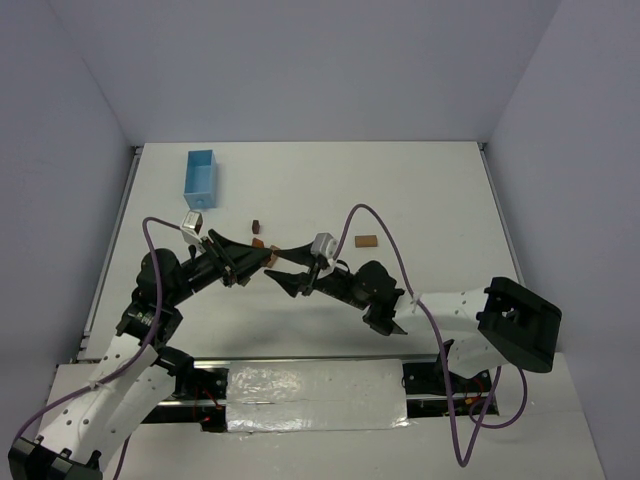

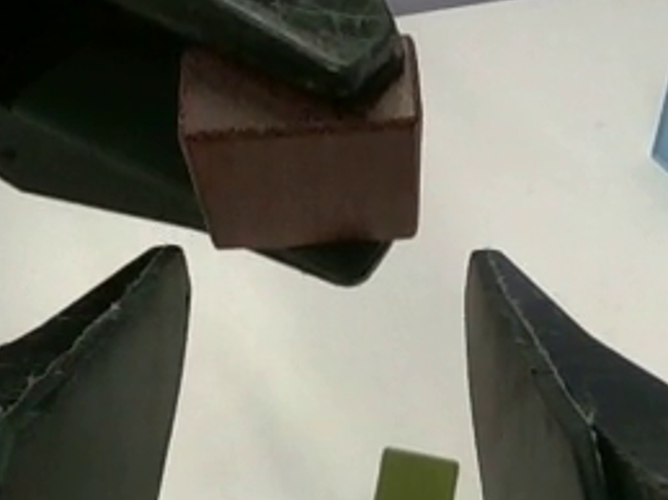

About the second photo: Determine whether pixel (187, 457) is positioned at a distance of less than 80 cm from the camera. Yes
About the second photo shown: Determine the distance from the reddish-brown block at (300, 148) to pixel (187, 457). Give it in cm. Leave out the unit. 31.4
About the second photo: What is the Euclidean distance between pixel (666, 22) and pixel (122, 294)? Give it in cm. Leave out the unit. 64.8
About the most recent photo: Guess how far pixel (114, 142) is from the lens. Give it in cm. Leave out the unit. 16.3
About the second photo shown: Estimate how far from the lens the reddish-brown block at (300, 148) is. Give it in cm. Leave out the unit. 12.8
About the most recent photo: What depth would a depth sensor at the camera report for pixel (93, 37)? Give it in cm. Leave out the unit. 17.5
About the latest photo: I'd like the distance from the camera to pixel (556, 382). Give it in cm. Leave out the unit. 9.4
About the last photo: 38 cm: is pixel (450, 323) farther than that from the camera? Yes
